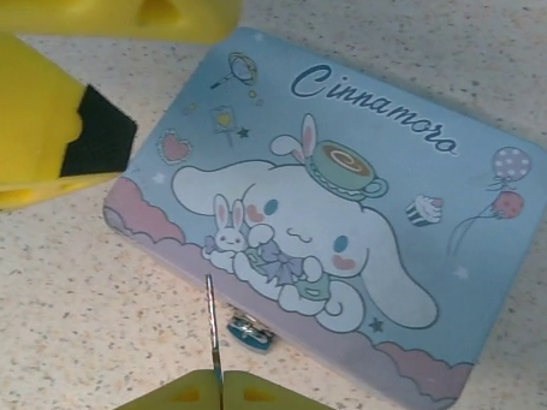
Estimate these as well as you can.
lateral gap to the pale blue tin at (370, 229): 2.6 inches right.
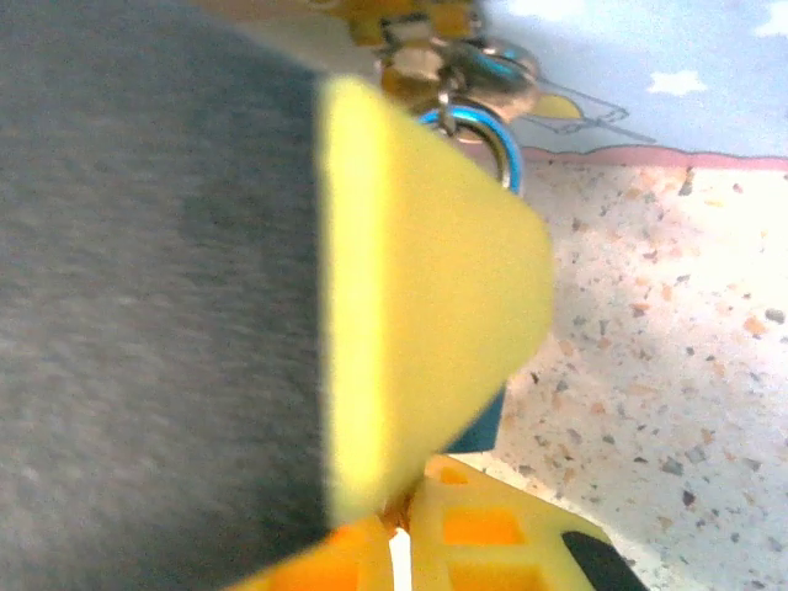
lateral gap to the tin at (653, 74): 1.2 inches right.
